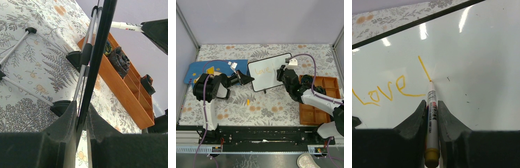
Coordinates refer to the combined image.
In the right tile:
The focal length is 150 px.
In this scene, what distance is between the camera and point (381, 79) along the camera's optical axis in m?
0.218

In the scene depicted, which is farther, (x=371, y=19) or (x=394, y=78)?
(x=371, y=19)

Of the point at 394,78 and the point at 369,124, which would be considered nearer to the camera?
the point at 394,78

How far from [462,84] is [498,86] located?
49 mm

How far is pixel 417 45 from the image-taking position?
19.2 cm

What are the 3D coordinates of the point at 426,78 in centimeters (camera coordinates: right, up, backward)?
(-1.3, 0.9, -21.1)

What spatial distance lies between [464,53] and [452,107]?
0.283 feet

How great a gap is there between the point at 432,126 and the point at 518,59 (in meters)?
0.150

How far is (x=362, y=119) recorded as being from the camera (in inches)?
10.01

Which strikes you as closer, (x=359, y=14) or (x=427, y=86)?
(x=427, y=86)

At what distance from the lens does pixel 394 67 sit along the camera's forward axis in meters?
0.207

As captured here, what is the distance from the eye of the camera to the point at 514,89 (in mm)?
210

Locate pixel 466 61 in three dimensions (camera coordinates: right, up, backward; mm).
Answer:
(39, 30, -197)

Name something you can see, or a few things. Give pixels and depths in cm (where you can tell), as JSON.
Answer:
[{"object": "marker", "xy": [430, 90]}, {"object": "whiteboard", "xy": [483, 66], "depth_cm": 19.8}]

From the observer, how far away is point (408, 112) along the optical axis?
23.8 cm

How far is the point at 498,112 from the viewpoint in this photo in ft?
0.750

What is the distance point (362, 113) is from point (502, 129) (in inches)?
9.07

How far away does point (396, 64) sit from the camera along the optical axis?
8.09 inches
